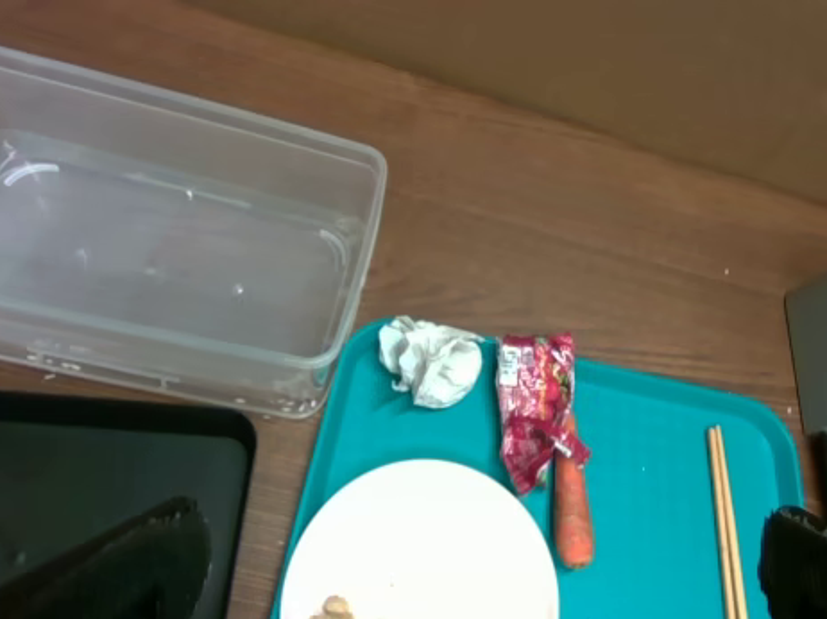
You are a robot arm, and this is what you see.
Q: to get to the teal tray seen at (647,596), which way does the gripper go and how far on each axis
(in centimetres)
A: 12.4 centimeters to the right, then 31.2 centimeters down, then 23.6 centimeters forward
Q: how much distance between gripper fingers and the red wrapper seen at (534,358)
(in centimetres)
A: About 38.3 centimeters
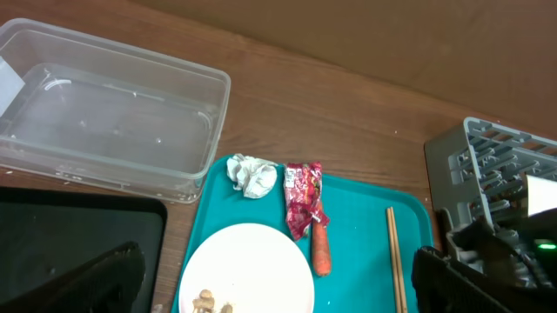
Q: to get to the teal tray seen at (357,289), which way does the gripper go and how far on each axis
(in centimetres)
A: 12.4 centimeters to the right, then 31.2 centimeters down, then 23.6 centimeters forward
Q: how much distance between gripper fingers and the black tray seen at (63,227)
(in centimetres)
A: About 41.7 centimeters
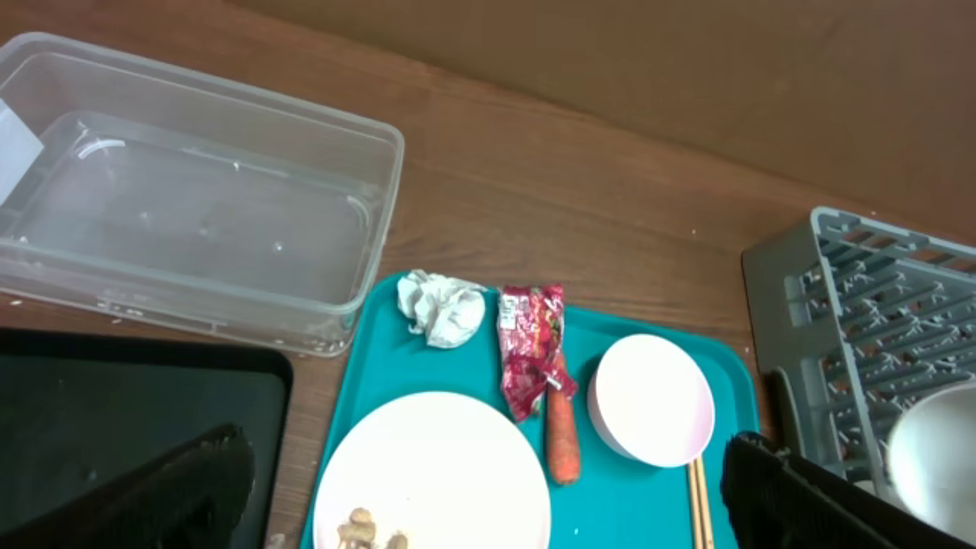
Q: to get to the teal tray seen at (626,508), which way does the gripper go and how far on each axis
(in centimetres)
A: 12.4 centimeters to the right, then 31.3 centimeters down, then 23.7 centimeters forward
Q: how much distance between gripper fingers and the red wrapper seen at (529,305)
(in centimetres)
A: About 38.6 centimeters
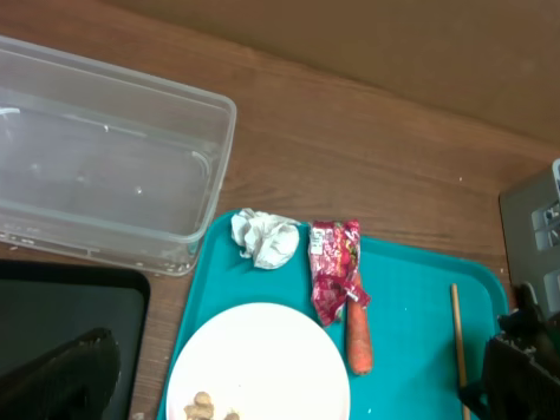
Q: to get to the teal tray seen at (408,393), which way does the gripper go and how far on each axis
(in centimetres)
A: 12.4 centimeters to the right, then 31.2 centimeters down, then 23.6 centimeters forward
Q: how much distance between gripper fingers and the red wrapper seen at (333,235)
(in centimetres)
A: About 38.4 centimeters
